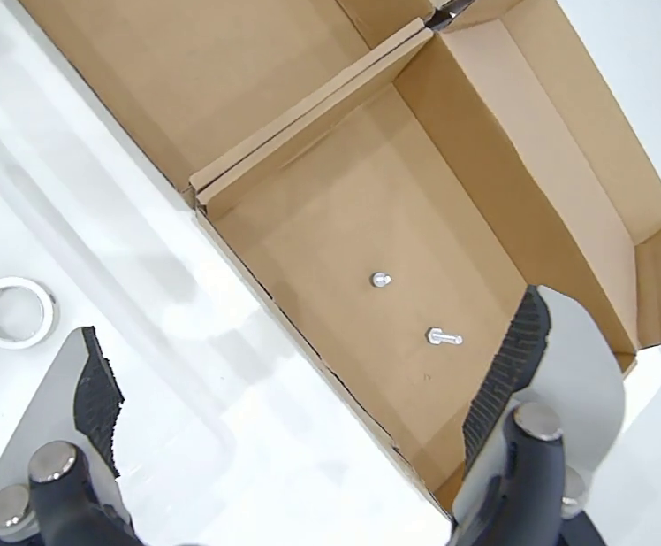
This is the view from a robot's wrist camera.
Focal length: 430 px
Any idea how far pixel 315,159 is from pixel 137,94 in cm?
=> They're about 13.9 centimeters apart.
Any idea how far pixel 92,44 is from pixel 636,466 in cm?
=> They're about 176.9 centimeters apart.
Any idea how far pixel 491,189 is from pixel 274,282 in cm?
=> They're about 20.1 centimeters apart.
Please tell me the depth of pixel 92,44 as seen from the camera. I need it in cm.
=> Pixel 92,44 sits about 30.6 centimeters away.
